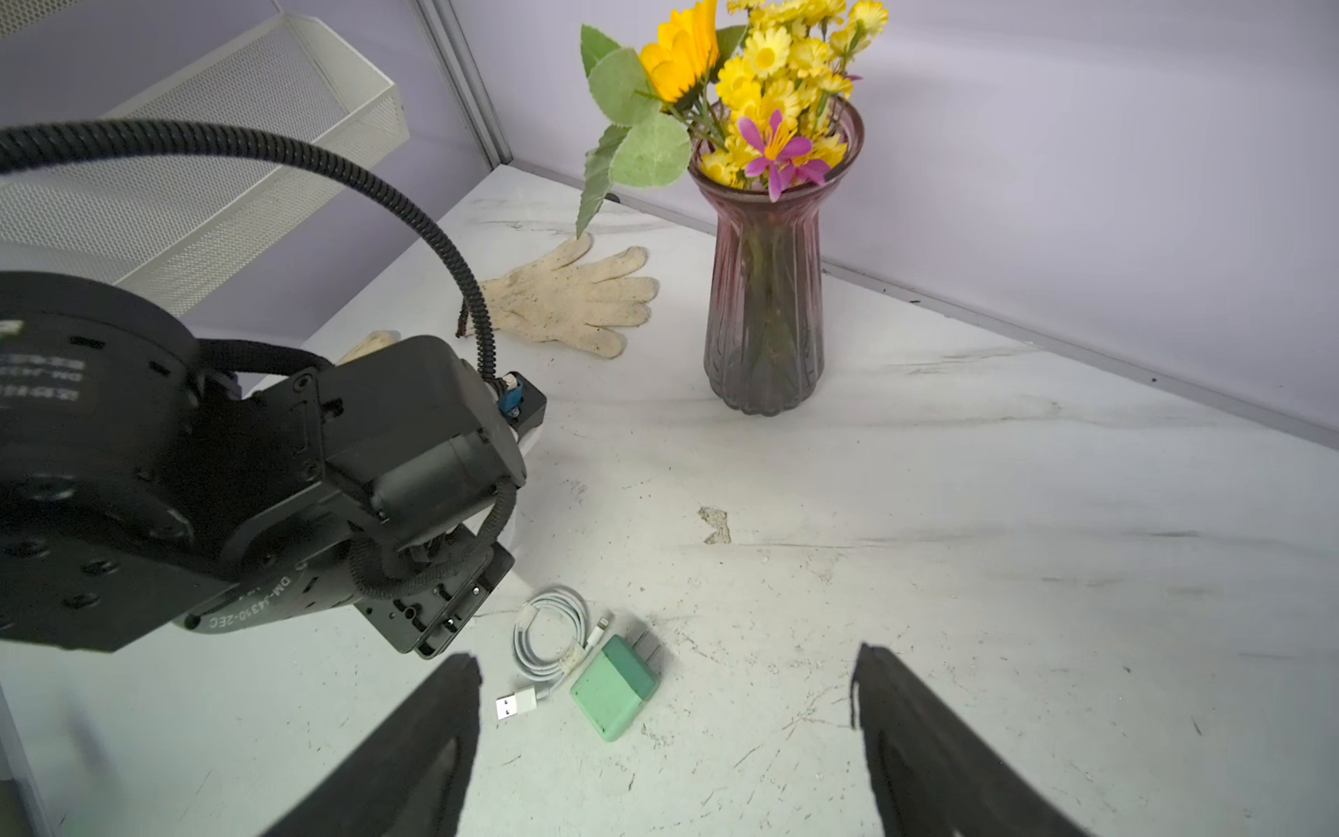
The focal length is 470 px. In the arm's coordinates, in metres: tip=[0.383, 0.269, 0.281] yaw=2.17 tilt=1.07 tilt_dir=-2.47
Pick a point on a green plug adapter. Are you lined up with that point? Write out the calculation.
Green plug adapter: pixel (616, 684)
Where the gripper would land if lowered vertically: (716, 733)
Offset right in the picture ≈ -0.063 m
Offset up in the picture ≈ 0.023 m
Picture right, in the arm's axes = (cos(yaw), sin(yaw)) = (cos(2.17), sin(2.17)) = (-0.564, 0.826)
Picture up, in the arm's axes = (-sin(yaw), cos(yaw)) = (-0.826, -0.564)
Move = offset right * picture right + offset up * picture up = -0.063 * (-0.564, 0.826) + 0.023 * (-0.826, -0.564) = (0.017, -0.065) m
Goal = tip + move = (0.383, 0.269) + (0.017, -0.065) = (0.400, 0.204) m
Distance to move = sqrt(0.017^2 + (-0.065)^2) = 0.067 m
Lined up (within 0.02 m)? 0.067 >= 0.02, so no
